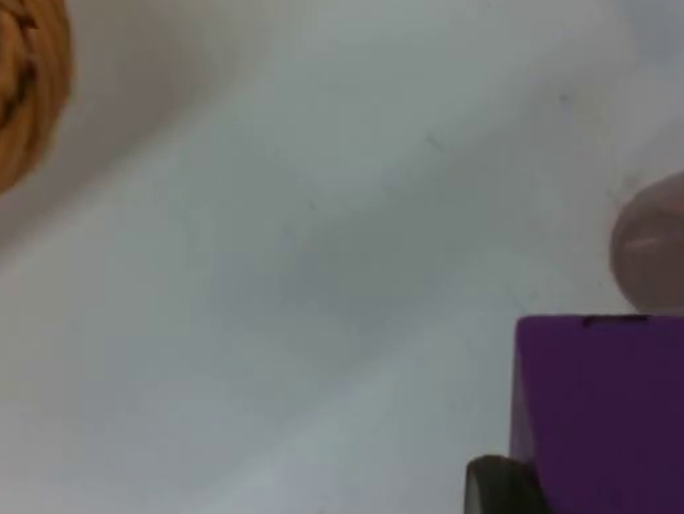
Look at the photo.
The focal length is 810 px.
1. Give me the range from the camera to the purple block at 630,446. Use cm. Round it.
Somewhere near 11 centimetres.
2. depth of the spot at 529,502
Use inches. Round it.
Its depth is about 4 inches.
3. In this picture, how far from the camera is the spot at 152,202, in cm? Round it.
Depth: 35 centimetres.
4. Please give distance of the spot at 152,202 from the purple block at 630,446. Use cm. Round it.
Around 27 centimetres, point to point.
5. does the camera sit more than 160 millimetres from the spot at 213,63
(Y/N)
Y
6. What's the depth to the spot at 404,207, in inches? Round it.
14 inches.
